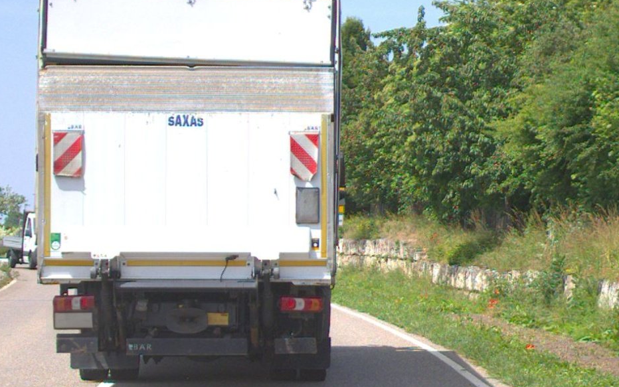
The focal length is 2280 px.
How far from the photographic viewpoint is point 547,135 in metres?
47.3

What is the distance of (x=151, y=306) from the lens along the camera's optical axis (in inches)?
835

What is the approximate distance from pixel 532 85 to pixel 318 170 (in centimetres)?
3383

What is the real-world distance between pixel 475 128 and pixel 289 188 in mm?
32388

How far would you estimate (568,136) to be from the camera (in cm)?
4684

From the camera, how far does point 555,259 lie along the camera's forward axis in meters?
43.7

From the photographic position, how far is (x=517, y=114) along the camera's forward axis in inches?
2045

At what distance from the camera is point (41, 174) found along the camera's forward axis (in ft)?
62.2

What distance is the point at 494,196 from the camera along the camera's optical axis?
53.6 metres

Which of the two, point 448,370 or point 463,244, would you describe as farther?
point 463,244

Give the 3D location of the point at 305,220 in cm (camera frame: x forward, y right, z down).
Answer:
(1885, -3, 22)

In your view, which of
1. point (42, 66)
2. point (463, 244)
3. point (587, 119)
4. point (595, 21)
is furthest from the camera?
point (463, 244)

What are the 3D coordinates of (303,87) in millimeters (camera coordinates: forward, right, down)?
(18972, -45, -879)

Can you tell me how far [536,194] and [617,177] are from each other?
10588mm

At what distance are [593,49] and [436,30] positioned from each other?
383cm

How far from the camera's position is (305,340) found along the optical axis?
1902 centimetres

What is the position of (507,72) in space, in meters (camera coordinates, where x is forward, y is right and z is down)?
(52.63, 4.60, -2.78)

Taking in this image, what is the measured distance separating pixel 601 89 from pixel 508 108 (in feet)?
33.1

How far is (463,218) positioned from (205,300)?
135 ft

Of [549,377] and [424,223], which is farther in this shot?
[424,223]

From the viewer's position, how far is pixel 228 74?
746 inches

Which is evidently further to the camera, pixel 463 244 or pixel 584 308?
pixel 463 244

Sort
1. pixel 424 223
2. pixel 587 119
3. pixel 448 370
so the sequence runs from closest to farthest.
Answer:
pixel 448 370
pixel 587 119
pixel 424 223
